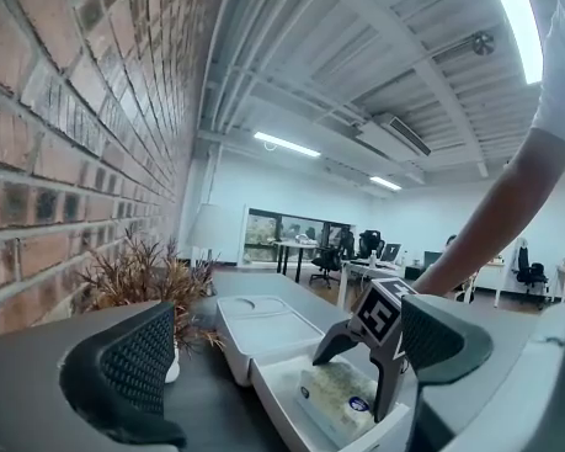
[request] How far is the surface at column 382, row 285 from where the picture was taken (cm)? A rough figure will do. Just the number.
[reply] 23
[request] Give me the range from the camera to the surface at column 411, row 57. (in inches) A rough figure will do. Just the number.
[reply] 43
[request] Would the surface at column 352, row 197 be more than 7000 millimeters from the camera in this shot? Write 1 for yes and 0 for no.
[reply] 0
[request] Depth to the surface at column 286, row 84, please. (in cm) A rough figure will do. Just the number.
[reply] 186
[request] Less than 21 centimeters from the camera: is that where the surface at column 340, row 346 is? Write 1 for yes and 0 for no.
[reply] 0
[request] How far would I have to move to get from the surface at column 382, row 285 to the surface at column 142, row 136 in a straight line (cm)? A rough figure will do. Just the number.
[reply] 72
